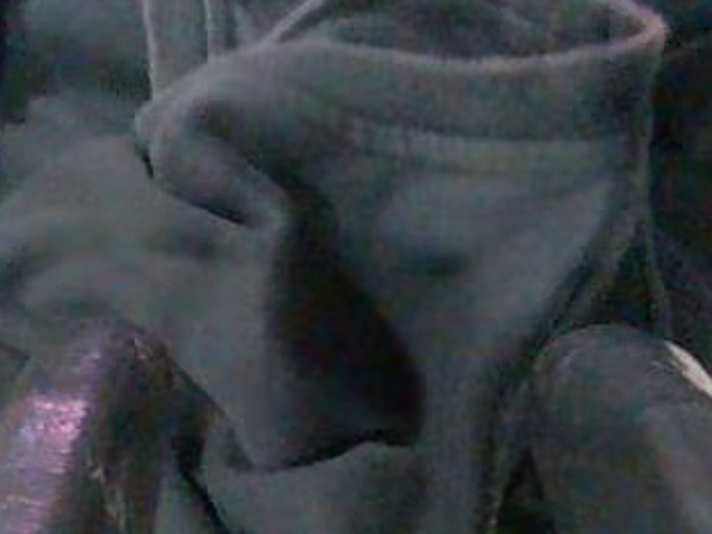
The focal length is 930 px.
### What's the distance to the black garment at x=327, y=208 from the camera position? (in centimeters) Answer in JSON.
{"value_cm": 12.2}

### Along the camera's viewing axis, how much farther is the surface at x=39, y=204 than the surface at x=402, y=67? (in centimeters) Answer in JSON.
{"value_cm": 2.2}

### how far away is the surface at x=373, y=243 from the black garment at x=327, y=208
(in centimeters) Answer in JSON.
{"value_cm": 0.8}

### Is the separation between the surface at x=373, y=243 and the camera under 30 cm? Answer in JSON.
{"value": true}

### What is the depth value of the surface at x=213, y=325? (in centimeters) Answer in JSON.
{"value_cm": 11.9}

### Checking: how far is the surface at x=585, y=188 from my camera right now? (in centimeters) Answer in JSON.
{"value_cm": 11.4}

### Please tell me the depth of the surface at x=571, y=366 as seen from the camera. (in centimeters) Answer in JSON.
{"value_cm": 9.1}

